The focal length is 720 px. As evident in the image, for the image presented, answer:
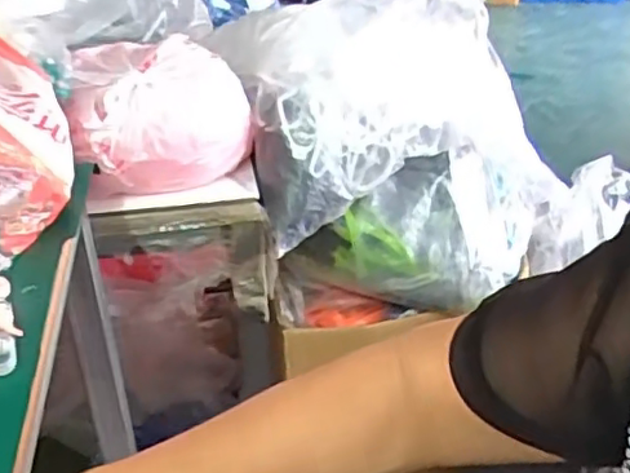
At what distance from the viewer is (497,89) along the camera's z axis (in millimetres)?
1360

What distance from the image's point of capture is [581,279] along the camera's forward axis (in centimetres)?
32.7

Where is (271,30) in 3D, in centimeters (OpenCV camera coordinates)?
(-5.6, -26.9, 93.9)

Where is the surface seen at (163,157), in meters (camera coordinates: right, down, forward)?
(-0.165, -0.086, 0.781)

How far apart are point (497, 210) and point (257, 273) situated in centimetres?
38.3

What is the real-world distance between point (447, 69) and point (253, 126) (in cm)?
47.2

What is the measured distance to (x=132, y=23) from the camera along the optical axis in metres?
1.020

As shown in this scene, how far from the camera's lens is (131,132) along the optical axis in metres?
0.759

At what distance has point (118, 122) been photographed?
760mm

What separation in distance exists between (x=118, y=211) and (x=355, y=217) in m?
0.301

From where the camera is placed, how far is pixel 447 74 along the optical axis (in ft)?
3.951

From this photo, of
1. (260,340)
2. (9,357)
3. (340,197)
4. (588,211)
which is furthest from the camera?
(588,211)

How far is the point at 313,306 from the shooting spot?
3.319ft

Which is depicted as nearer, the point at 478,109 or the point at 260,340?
the point at 260,340

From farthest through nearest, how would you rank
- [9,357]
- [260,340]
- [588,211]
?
[588,211] > [260,340] > [9,357]

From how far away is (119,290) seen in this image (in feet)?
2.923

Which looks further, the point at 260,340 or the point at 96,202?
the point at 260,340

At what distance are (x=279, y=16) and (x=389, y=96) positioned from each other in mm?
217

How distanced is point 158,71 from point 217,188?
0.145 m

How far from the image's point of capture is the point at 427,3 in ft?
3.494

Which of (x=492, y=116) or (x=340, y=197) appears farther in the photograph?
(x=492, y=116)

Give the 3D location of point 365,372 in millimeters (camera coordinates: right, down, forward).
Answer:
(29, 77, 405)

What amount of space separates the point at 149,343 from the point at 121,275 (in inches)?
18.41
